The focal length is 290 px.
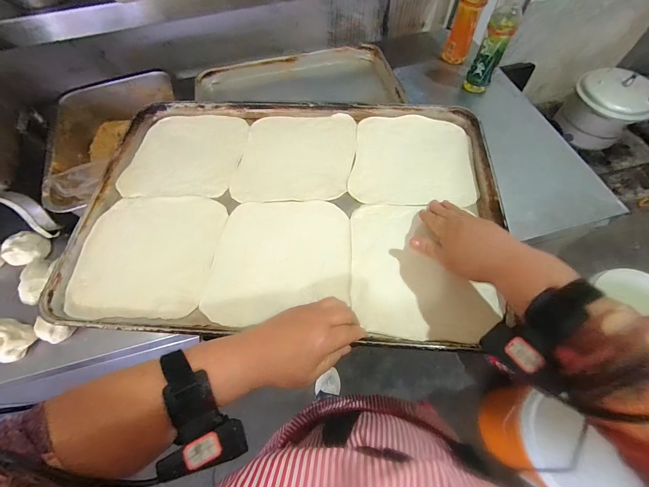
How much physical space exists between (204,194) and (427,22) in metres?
1.005

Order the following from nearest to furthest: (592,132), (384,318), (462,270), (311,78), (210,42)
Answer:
(462,270) → (384,318) → (311,78) → (210,42) → (592,132)

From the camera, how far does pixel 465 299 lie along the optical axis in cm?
36.3

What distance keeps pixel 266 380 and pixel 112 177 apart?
16.56 inches

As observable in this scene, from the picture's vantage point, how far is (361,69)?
64.7 cm

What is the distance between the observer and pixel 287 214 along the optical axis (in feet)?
1.396

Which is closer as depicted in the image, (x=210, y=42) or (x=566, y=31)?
(x=210, y=42)

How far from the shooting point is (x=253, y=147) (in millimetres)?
496

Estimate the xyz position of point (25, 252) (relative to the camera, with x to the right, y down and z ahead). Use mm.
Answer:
(-640, 19, 609)

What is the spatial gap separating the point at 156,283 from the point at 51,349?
342 mm

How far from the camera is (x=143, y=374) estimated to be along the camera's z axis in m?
0.251

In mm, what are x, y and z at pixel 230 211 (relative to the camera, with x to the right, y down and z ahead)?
(-144, -48, 437)

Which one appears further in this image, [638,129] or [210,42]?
[638,129]

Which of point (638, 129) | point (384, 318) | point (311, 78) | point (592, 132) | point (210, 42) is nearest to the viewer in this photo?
point (384, 318)

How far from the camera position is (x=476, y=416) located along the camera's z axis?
113.4 cm

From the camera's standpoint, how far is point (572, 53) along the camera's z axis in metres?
1.248

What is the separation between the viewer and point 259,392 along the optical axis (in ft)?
3.854

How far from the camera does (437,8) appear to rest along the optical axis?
939mm

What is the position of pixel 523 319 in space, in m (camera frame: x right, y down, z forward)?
(0.188, 0.072, 0.269)

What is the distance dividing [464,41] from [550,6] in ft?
1.794

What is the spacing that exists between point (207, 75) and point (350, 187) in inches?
16.88

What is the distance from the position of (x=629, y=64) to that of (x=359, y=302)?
1919 millimetres

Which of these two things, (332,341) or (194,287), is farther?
(194,287)
